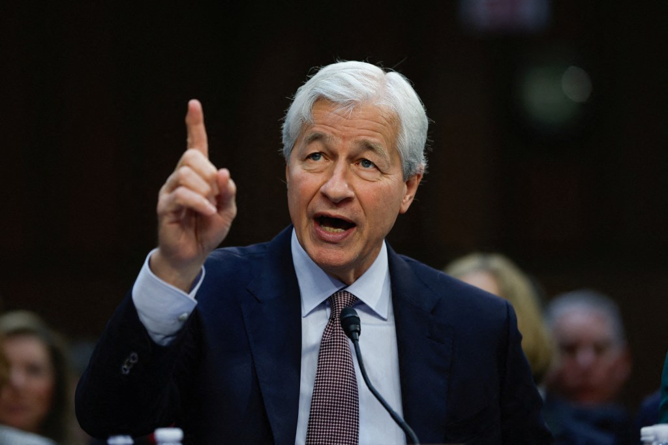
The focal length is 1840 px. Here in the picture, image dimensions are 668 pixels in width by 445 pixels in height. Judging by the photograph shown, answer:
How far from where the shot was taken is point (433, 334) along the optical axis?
4707 mm

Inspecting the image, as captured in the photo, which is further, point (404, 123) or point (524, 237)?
point (524, 237)

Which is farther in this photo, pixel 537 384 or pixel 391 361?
pixel 537 384

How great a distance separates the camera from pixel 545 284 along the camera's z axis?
13367 mm

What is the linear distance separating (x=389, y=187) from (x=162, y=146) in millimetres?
9366

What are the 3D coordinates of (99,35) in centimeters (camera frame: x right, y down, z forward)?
(-176, -140, 1379)

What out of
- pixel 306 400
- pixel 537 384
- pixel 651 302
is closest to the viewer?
pixel 306 400

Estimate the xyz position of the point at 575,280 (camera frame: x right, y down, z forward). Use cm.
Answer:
(176, 42, 1337)

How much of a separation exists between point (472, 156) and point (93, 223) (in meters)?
2.91

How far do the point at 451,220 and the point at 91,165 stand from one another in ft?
9.04

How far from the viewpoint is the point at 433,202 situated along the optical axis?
13.9 metres

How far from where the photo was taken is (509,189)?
1396 cm

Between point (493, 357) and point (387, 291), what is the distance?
13.6 inches

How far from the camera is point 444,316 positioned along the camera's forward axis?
4.82 metres

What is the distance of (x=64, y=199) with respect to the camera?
13789 millimetres

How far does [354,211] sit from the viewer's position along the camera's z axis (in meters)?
4.54

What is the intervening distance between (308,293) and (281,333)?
0.89 ft

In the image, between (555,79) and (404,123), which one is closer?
(404,123)

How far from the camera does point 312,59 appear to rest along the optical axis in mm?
14031

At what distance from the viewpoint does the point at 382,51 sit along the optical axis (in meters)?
14.0

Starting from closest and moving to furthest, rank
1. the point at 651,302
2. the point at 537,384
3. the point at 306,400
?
the point at 306,400, the point at 537,384, the point at 651,302

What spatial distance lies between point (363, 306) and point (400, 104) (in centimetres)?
53

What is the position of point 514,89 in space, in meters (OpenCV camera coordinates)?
(1.36, -1.01, 13.91)
